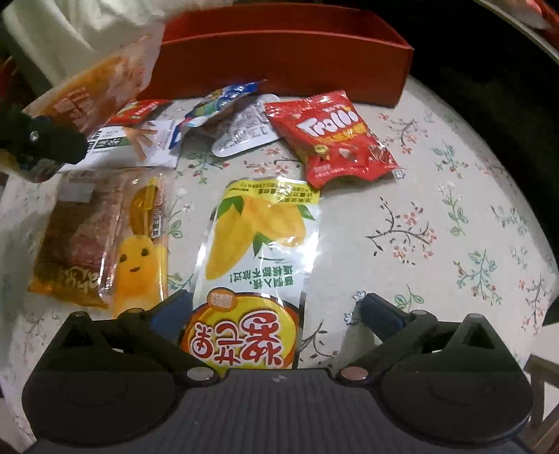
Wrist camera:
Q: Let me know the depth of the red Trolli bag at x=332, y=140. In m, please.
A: Around 0.182 m.
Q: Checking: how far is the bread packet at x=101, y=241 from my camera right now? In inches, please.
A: Around 5.7 in.
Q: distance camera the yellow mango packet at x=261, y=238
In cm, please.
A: Around 15.4 cm.
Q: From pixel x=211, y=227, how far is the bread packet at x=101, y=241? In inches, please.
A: Around 3.1 in.
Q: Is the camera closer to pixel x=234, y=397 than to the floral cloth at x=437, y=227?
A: Yes.
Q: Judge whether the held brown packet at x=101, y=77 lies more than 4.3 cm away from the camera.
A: Yes.
